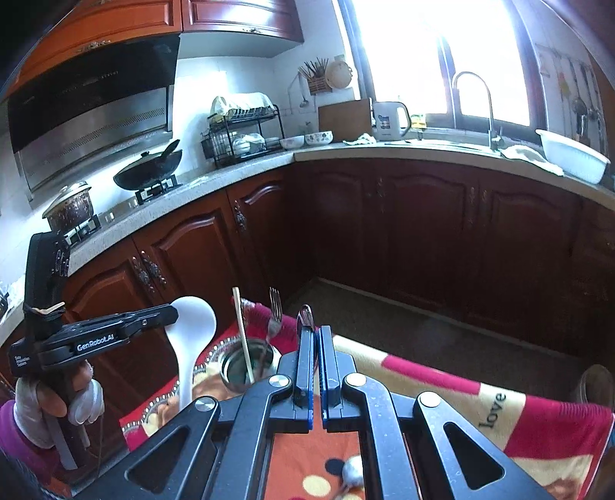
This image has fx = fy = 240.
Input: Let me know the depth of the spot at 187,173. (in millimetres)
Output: I'd estimate 1151 mm.
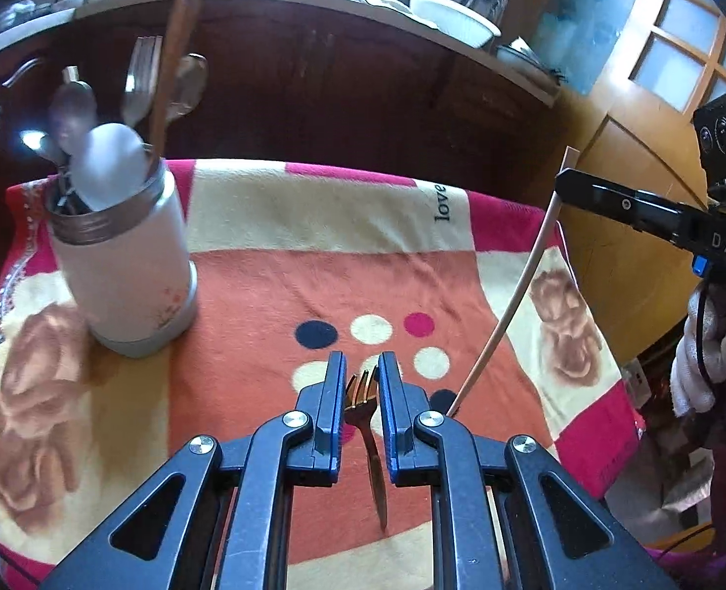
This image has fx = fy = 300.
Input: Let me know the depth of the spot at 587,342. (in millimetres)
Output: I'd estimate 363 mm.
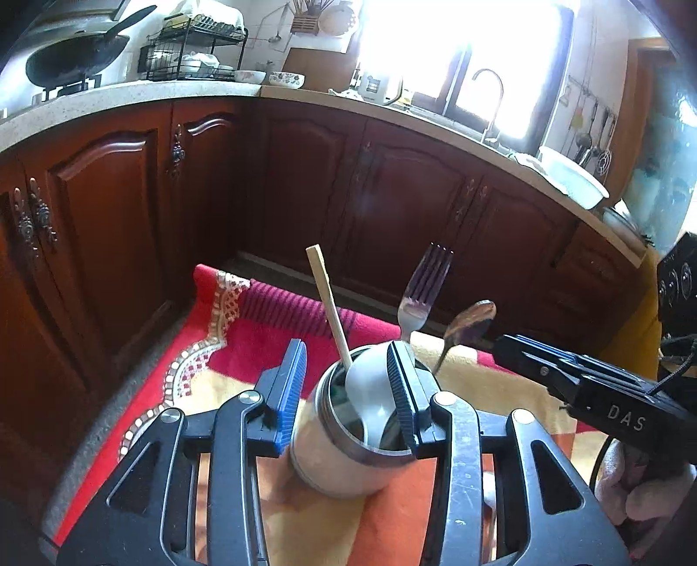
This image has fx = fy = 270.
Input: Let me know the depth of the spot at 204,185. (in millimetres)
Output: I'd estimate 728 mm.
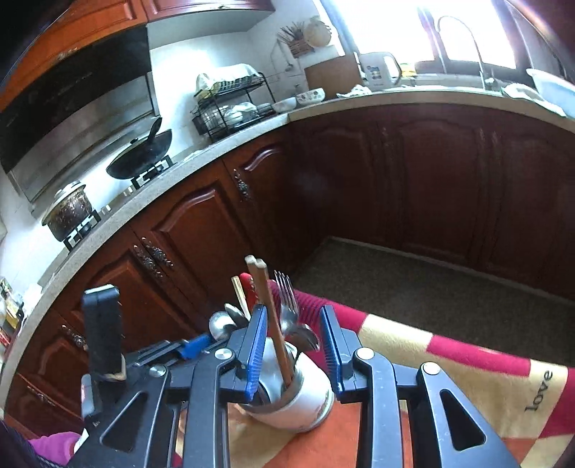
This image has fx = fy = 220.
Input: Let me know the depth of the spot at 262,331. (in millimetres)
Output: I'd estimate 100 mm.
